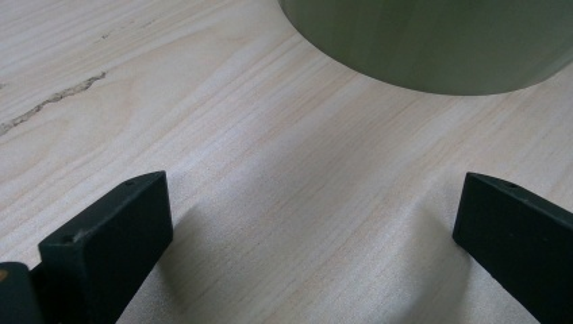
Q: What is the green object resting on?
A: The green object is resting on a pale wood-grain surface.
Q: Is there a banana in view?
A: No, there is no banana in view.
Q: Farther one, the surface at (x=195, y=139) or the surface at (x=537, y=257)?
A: The surface at (x=195, y=139) is further away.
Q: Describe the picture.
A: Two black gripper fingers reach in from the lower corners over a light wood-grain surface, with the rounded base of a green object at the top right.
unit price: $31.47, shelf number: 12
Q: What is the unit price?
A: The unit price is $31.47.
